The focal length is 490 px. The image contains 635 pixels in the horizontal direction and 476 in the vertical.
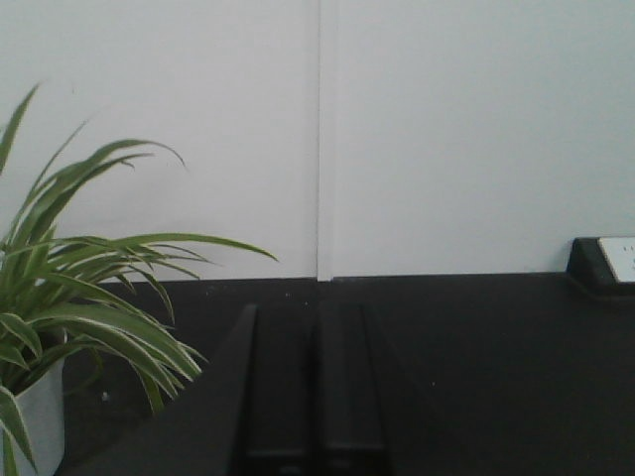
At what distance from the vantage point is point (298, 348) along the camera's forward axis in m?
0.10

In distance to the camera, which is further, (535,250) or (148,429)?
(535,250)

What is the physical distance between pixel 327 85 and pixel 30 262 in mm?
474

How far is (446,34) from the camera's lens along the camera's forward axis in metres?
0.71

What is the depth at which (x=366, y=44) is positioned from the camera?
711 mm

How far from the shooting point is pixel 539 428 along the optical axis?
536 mm

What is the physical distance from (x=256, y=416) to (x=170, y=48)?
0.69 meters

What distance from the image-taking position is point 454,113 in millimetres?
757

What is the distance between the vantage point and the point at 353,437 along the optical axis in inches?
2.87

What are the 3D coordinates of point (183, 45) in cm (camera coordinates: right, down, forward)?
(-17.5, -24.1, 68.9)

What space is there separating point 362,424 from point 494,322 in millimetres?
712

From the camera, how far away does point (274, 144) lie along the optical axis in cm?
75.3

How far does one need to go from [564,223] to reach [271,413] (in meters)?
0.88

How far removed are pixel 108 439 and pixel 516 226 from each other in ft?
2.24

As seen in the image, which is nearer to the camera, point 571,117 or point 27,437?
point 27,437

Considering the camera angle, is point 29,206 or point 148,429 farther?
point 29,206

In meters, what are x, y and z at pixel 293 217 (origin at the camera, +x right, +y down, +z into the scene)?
(-0.024, 0.001, 0.801)

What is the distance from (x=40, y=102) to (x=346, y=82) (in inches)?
17.33

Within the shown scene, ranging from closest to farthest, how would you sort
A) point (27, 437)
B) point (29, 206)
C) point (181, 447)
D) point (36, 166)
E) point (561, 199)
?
point (181, 447) < point (27, 437) < point (29, 206) < point (36, 166) < point (561, 199)

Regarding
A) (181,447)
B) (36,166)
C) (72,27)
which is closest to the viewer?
(181,447)

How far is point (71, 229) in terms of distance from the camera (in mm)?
770

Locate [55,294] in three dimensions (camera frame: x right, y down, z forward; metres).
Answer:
(-0.217, 0.066, 0.423)

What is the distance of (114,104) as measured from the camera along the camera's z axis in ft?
2.32
